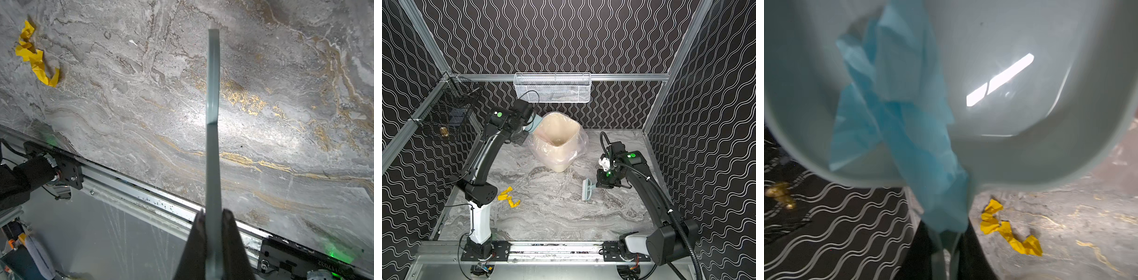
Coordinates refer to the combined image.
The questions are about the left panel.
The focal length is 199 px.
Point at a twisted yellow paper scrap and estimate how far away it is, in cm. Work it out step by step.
Position in the image: (35, 57)
Endpoints: (21, 34), (53, 87)
Apparent size = sqrt((53 - 21)^2 + (87 - 34)^2) = 62 px
Actual size: about 12.2 cm
Depth = focal length * actual size / apparent size = 199 * 12.2 / 62 = 39.2 cm
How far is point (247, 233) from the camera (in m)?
0.316
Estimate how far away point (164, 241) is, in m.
0.402
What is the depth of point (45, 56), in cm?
38.9
